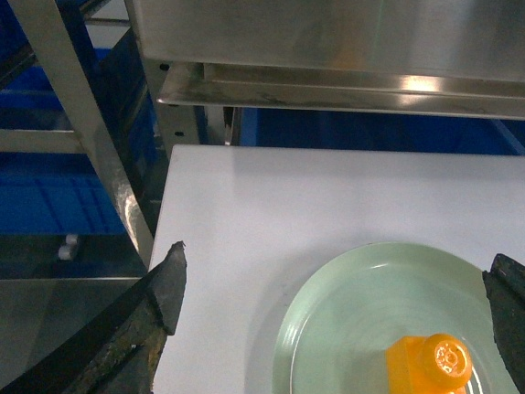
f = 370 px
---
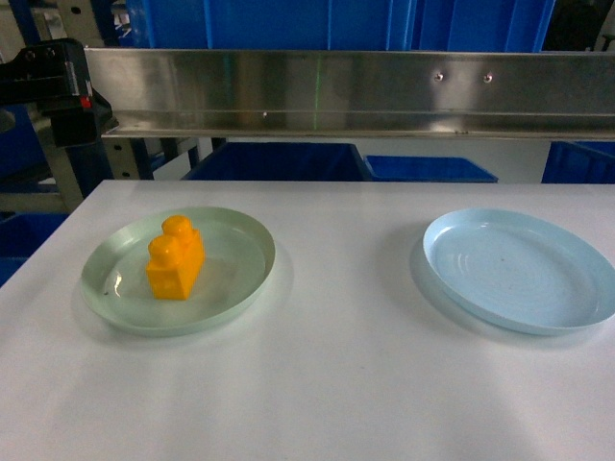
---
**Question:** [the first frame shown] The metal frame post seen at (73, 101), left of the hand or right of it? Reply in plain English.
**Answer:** With respect to the fingers, the metal frame post seen at (73, 101) is located on the left.

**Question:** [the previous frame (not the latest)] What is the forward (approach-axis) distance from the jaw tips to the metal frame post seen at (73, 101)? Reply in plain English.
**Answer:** The approach-axis offset between the TCP and the metal frame post seen at (73, 101) is 30.9 centimetres.

